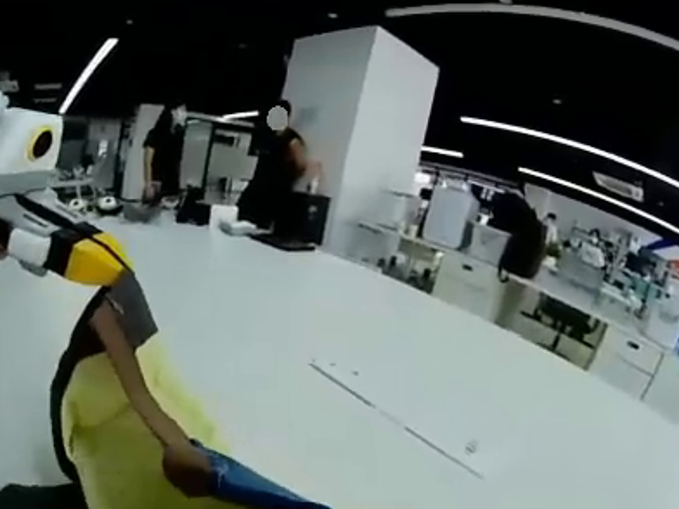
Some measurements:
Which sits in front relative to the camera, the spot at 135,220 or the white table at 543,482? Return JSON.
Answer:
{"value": "white table at 543,482"}
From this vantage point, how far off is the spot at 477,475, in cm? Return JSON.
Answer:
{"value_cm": 33.7}
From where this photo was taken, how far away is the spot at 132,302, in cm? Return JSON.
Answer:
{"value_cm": 21.1}
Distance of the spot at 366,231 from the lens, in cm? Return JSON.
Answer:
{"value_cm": 312.2}
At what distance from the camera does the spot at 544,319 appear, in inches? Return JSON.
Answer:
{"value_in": 112.0}
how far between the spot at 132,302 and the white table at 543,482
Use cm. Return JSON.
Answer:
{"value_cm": 47.6}
